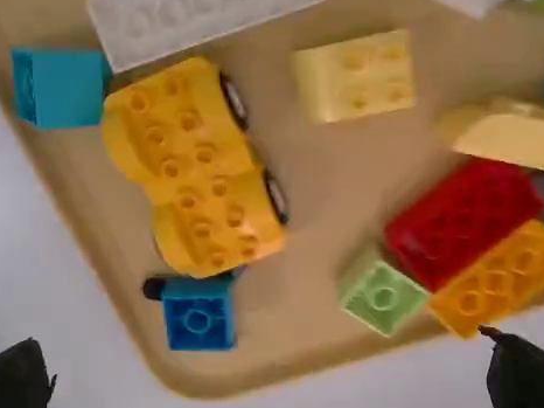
Which answer, left or right, is the mistaken side of the gripper where the orange-yellow block @ x=501, y=278 sits in the camera view?
left

If this photo were rotated 90 degrees clockwise, would the orange-yellow block @ x=501, y=278 end up nearer the bottom or top?
bottom

